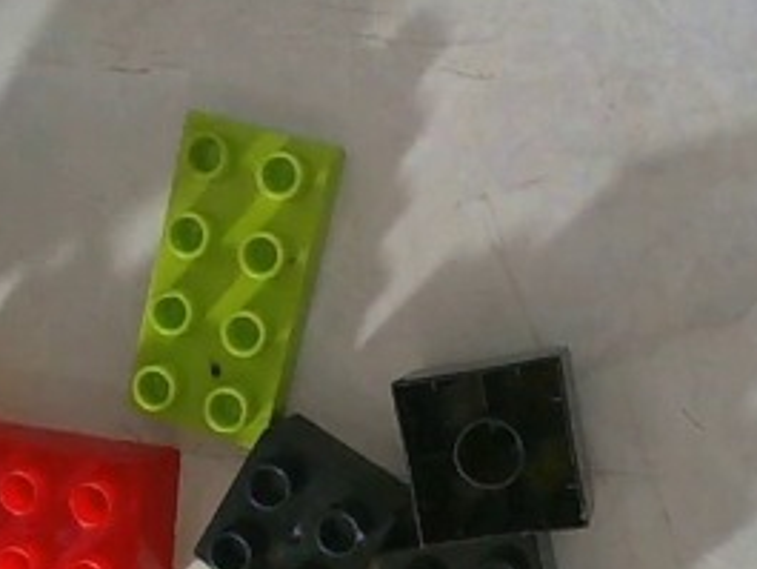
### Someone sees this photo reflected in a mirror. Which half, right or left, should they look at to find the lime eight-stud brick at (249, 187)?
right

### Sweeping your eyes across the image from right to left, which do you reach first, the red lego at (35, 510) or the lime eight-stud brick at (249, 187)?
the lime eight-stud brick

